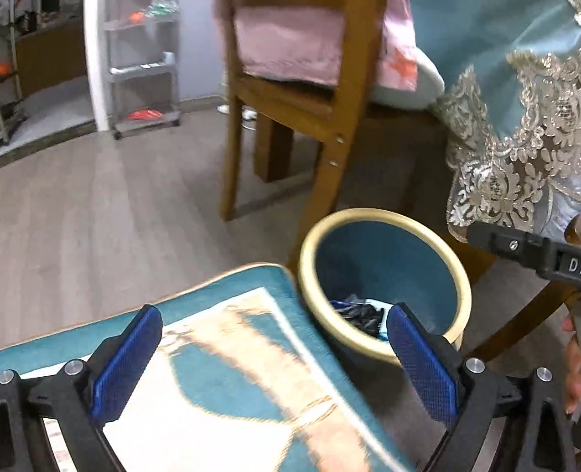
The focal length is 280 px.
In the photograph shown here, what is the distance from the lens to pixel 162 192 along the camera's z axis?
85.8cm

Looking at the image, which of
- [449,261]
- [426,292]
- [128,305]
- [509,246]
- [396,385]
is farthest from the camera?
[128,305]

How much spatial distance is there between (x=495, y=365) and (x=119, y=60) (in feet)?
6.15

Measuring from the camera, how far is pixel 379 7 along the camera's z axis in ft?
0.76

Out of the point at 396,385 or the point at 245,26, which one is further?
the point at 396,385

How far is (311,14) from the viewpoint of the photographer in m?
0.30

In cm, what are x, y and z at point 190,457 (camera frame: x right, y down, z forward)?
(-9.3, 21.8, 19.8)

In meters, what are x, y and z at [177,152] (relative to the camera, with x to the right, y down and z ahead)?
(-0.465, -0.347, 1.056)

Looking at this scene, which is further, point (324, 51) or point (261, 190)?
point (261, 190)

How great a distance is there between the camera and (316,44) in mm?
325

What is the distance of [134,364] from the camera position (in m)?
0.08

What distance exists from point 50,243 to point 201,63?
1210mm

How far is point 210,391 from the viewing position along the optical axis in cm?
25.5

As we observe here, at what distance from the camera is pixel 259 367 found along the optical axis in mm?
282

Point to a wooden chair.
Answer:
(323,83)

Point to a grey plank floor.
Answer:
(72, 215)

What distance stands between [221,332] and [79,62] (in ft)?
10.74

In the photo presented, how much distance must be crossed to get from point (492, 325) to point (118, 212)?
46.31 inches

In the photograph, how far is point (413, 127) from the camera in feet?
1.42
